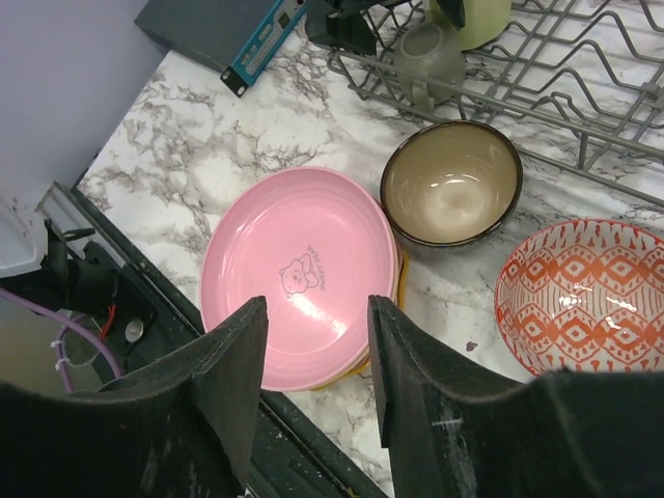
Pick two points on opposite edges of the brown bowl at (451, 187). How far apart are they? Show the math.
Real size ≈ 11.0 cm
Edge pixels: (387, 215), (515, 151)
Size in pixels = √((515 − 387)² + (215 − 151)²) = 143 px
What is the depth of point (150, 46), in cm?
70.5
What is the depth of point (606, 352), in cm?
28.5
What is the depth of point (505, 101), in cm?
38.7
